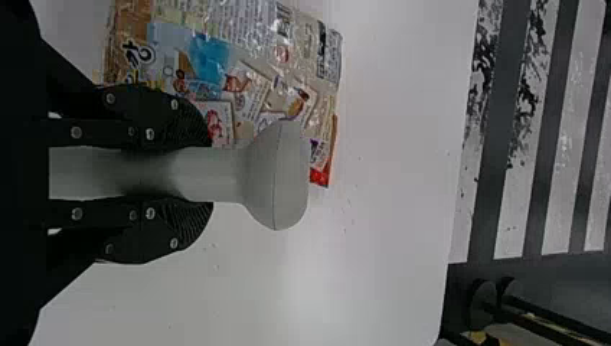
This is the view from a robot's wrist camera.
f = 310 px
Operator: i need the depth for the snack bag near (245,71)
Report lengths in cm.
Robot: Depth: 24.7 centimeters.
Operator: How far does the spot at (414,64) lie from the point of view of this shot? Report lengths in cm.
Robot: The spot at (414,64) sits about 43.0 centimeters away.
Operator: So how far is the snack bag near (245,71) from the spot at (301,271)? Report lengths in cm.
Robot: Roughly 22.6 centimeters in a straight line.
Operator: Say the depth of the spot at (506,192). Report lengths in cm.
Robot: Looks like 210.6 centimeters.
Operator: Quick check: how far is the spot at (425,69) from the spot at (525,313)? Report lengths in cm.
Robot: Around 266.9 centimeters.
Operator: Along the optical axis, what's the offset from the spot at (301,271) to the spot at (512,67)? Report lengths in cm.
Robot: Estimated 165.1 centimeters.
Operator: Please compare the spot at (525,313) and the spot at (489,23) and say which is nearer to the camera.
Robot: The closer one is the spot at (489,23).
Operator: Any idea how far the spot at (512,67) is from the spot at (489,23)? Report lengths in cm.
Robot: Looks like 36.3 centimeters.
